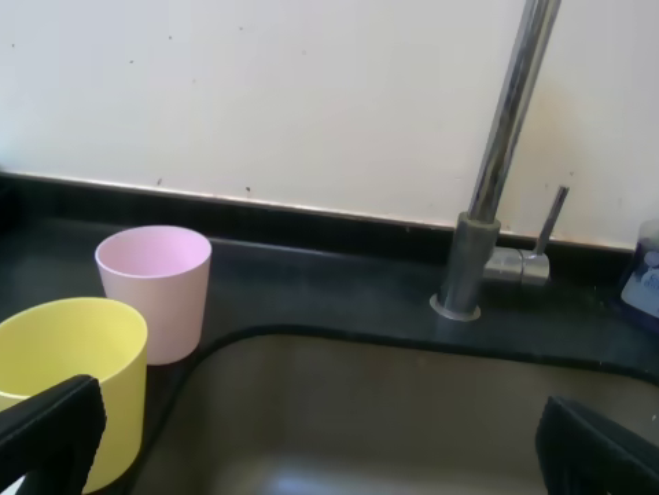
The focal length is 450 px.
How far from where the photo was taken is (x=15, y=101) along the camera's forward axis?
1.549 feet

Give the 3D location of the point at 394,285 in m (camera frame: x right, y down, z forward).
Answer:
(0.068, 0.040, 0.474)

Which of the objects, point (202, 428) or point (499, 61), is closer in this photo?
point (202, 428)

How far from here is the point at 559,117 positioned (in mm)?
469

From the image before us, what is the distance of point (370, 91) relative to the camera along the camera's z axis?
45.9 centimetres

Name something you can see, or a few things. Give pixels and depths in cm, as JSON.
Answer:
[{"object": "faucet", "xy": [508, 138], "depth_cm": 36.4}]

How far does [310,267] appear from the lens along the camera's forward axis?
492mm

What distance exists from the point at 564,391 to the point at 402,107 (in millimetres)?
308

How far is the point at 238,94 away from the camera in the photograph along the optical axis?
0.464 metres

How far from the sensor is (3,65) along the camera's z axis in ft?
1.498

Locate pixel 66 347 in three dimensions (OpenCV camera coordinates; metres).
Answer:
(-0.152, 0.058, 0.255)

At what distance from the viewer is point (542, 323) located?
17.35 inches

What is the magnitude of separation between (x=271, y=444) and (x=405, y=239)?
0.260 meters

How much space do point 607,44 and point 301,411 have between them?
1.485 feet

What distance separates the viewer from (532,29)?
1.103 feet

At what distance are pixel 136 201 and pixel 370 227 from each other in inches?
10.43

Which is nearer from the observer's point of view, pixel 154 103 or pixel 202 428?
pixel 202 428

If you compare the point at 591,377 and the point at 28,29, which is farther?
the point at 28,29
